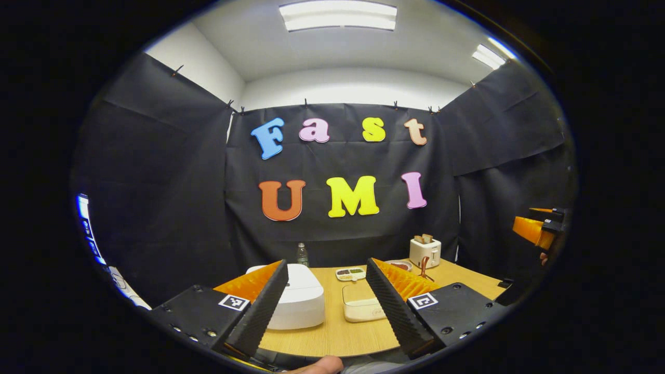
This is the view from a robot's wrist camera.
How much more distant than the closed rice cooker @ 298,298 is the spot at 287,148, in metres? Answer: roughly 0.81 m
camera distance: the spot at 388,251 less than the rice container @ 358,306? (yes/no) Answer: no
distance camera the spot at 375,131
Answer in metres. Answer: roughly 1.17 m
Depth check: which is nearer the camera, the spot at 240,222 or the spot at 299,246? Answer: the spot at 299,246
Find the depth of the spot at 378,236. Answer in metres. Answer: roughly 1.04 m
